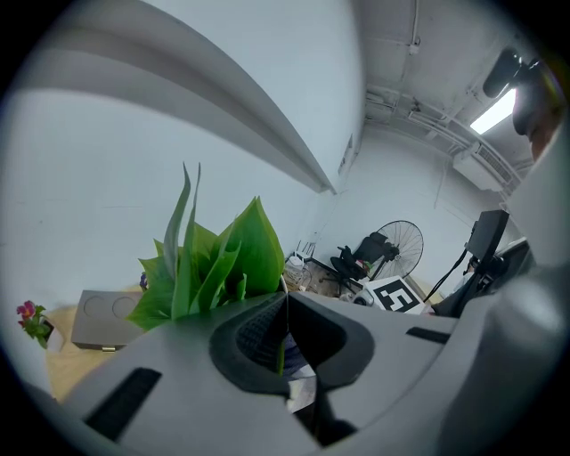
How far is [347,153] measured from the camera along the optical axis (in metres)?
1.767

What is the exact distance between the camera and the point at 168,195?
1.155ft

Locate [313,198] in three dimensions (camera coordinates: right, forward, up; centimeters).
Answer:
(38.0, 172.2, 39.5)

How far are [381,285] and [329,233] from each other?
2432mm

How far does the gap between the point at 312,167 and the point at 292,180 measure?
257mm

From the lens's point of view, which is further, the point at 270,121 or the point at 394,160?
the point at 394,160

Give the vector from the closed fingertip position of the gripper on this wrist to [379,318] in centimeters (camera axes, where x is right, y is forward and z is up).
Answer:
(4.2, -5.6, 0.6)

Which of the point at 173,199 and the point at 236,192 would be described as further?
the point at 236,192

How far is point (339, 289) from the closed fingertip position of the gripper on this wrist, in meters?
2.381

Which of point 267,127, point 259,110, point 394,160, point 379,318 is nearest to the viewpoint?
point 379,318

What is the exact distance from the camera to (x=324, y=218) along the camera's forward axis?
250.6 cm

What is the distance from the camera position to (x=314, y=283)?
82.60 inches

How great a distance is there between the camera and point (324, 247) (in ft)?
8.373

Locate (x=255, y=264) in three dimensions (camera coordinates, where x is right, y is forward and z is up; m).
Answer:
(-0.025, 0.109, -0.030)

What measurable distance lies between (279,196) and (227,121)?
623mm

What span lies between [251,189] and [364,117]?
2719mm

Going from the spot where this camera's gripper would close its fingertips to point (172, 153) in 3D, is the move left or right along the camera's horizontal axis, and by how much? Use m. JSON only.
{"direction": "left", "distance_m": 0.348}

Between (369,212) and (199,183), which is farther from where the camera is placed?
(369,212)

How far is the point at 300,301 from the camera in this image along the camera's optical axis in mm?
85

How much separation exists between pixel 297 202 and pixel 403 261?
1.540 meters

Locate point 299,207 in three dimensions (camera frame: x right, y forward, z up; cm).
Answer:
(15.8, 143.8, 21.8)

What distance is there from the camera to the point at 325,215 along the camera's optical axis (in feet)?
8.192

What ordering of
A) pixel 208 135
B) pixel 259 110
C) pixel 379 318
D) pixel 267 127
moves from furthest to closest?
1. pixel 267 127
2. pixel 259 110
3. pixel 208 135
4. pixel 379 318

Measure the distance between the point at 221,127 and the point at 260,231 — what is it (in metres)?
0.505

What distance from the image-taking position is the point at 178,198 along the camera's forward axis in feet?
1.257

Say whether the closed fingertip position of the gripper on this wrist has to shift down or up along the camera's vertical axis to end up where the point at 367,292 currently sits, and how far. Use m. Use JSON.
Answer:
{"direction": "down", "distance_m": 0.039}

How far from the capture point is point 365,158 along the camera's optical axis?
6.908 feet
